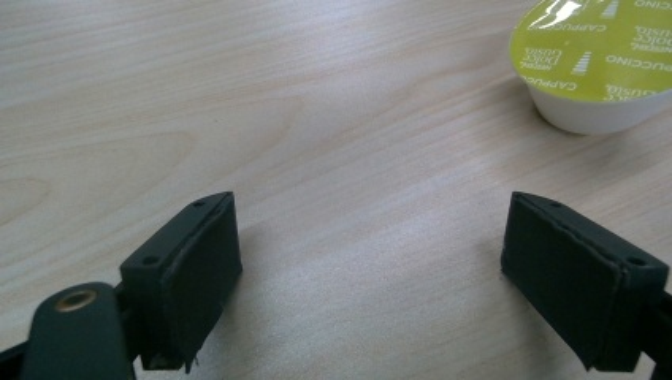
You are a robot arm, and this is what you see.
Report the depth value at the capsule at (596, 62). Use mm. About 107 millimetres.
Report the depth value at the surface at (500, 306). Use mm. About 103 millimetres.
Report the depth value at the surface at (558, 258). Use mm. About 69 millimetres.
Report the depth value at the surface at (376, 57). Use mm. About 152 millimetres.
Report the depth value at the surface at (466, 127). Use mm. About 133 millimetres.
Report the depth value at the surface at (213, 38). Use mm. About 158 millimetres.
